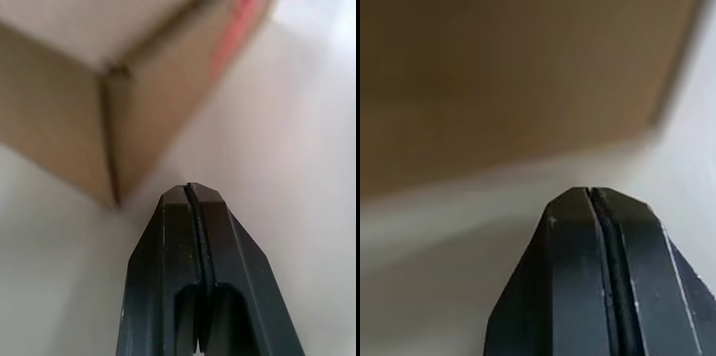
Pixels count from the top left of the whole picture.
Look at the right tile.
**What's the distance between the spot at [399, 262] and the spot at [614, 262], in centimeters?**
4.7cm.

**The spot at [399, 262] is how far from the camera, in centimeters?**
9.9cm.

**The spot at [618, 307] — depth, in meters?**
0.064m.

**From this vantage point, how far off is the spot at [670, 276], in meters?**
0.067m.

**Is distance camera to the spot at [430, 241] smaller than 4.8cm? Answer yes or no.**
No.

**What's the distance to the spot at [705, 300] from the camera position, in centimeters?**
6.5cm.

